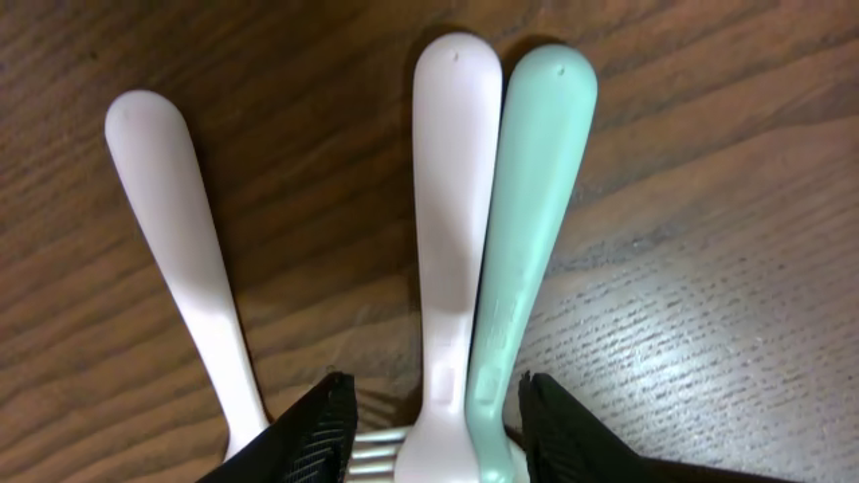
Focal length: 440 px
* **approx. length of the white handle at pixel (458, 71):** 10 cm.
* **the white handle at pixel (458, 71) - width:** 2 cm.
